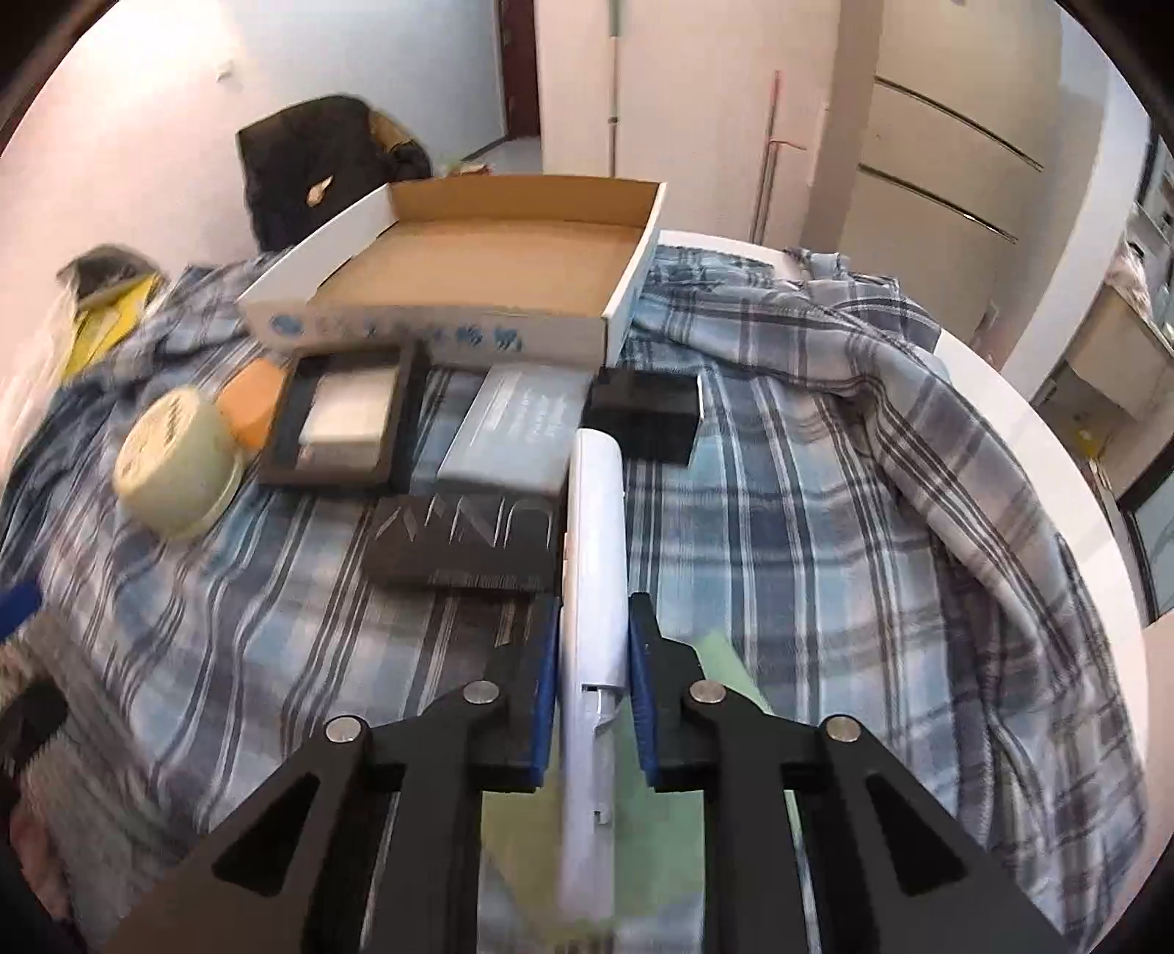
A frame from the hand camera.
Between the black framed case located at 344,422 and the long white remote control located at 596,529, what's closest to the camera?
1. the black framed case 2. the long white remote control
2
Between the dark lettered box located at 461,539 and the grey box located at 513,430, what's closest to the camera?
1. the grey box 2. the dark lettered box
2
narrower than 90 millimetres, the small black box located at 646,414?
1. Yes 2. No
1
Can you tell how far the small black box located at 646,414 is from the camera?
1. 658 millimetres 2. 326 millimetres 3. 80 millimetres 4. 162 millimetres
4
